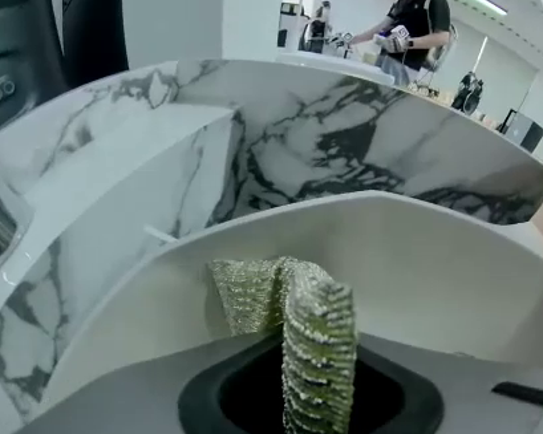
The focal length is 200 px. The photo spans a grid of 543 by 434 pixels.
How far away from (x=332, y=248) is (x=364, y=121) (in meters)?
0.12

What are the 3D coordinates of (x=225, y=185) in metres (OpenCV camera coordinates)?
(-0.046, -0.032, 0.200)

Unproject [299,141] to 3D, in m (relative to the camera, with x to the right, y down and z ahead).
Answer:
(0.026, -0.074, 0.188)

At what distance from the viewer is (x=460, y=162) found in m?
0.13

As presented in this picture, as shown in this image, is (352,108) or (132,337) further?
(352,108)

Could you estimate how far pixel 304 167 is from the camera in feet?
0.67

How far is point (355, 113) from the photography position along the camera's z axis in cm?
15.0

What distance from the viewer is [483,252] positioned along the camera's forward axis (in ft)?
0.23

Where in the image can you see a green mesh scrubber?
(315, 362)

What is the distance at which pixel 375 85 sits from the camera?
0.13 m

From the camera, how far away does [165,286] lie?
0.10 meters

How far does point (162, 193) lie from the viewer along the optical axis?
0.13 meters

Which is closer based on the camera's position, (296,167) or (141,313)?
(141,313)

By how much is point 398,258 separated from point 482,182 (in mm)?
138

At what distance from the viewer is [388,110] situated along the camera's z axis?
0.447 feet

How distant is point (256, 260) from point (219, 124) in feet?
0.38

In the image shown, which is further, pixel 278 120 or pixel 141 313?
pixel 278 120

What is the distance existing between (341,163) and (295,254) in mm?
117
